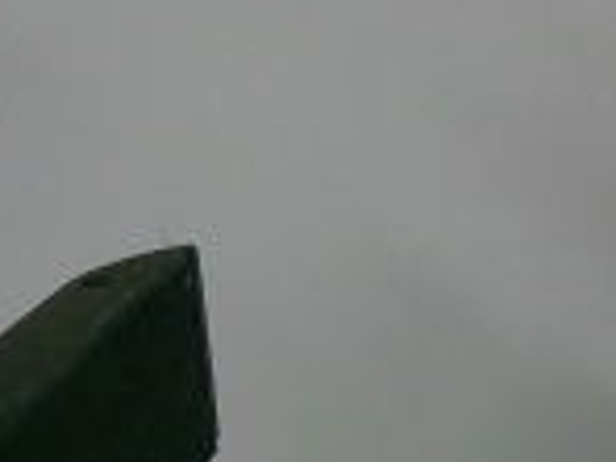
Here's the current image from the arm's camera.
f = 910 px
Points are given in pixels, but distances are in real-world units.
Calculate the distance from the spot at column 530, row 280 to the spot at column 576, row 210.
around 0.017 metres
Calculate the distance from the spot at column 514, row 47 to the spot at column 272, row 64.
around 0.048 metres
Calculate the distance from the spot at column 447, row 206 to the spot at column 588, row 389.
around 0.042 metres
Give me the range from the camera to the spot at column 514, row 47.
around 0.179 metres
Could you figure out which of the spot at column 272, row 64 and the spot at column 530, row 280 is farther away?
the spot at column 272, row 64
